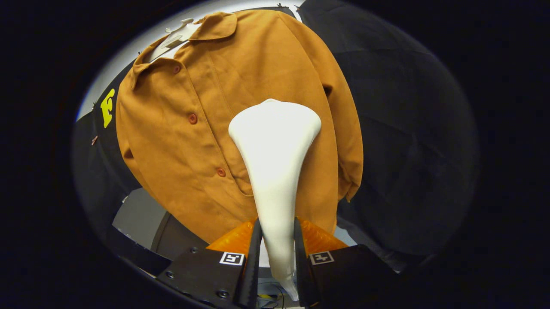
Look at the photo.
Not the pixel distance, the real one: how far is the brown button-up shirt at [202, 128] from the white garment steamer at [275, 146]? 11.9 centimetres
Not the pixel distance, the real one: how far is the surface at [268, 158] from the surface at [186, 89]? 16.8 centimetres
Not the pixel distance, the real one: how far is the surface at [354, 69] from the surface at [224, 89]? 60.3 centimetres
